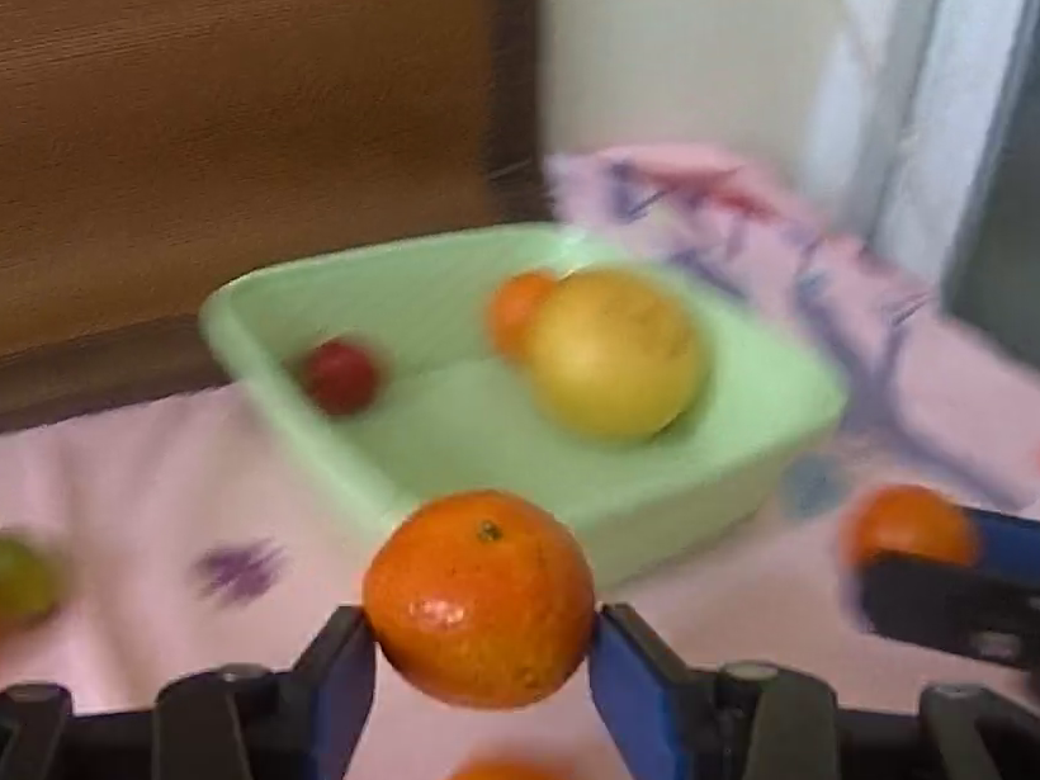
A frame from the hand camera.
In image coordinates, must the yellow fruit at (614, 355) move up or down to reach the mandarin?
Down
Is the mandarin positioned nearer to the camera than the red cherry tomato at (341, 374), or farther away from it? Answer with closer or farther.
Closer
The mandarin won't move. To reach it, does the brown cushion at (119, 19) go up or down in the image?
Down
